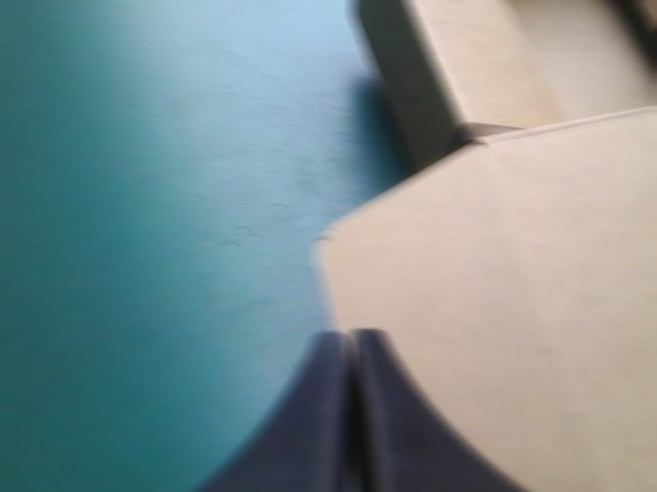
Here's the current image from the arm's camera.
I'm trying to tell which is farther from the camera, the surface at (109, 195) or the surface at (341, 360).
surface at (109, 195)
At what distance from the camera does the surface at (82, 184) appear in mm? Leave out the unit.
418
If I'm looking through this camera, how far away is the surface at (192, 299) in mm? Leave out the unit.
369
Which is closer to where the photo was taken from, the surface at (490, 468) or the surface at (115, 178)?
surface at (490, 468)
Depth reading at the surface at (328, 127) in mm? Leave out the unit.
449
